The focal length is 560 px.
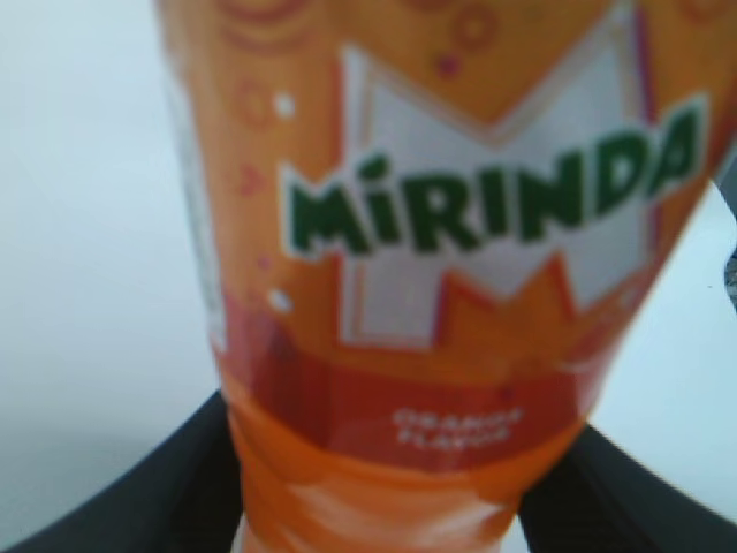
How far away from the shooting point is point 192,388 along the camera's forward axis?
0.640 ft

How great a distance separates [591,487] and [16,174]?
289 mm

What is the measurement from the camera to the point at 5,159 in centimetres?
28.4

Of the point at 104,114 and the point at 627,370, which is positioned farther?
the point at 104,114

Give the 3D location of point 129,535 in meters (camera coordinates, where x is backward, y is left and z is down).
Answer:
(-0.070, 0.029, 0.034)

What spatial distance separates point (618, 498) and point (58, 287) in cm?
21.3

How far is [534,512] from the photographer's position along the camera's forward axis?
0.103m

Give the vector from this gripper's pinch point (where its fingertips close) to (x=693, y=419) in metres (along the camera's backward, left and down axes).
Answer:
(-0.084, -0.113, 0.022)

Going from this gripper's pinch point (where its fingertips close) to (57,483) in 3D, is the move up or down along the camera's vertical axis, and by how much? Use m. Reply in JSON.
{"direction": "down", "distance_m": 0.030}

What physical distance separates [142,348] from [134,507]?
0.452 feet

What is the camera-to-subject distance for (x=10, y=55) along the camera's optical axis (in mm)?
367

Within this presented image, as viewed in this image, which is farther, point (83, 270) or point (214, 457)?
point (83, 270)

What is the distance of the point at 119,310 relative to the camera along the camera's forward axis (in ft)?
0.709

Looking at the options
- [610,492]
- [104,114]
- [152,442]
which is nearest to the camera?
[610,492]

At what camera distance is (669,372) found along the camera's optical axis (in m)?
0.218

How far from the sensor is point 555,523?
3.75 inches

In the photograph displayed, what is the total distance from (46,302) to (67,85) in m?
0.185

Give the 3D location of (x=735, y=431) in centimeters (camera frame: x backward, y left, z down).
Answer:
(-20.1, -12.9, 6.1)

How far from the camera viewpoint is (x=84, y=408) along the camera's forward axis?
0.604ft

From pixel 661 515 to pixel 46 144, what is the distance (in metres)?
0.315

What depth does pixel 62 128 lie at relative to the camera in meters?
0.309

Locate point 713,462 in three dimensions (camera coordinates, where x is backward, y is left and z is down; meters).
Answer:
(-0.192, -0.116, 0.069)

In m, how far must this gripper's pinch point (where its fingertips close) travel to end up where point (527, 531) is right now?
0.034

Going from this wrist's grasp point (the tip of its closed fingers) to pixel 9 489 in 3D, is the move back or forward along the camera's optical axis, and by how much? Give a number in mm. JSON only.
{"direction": "forward", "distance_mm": 42}

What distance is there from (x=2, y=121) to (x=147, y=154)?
0.087 meters

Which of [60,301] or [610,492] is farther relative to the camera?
[60,301]

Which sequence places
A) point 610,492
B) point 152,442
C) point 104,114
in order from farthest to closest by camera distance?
point 104,114 → point 152,442 → point 610,492
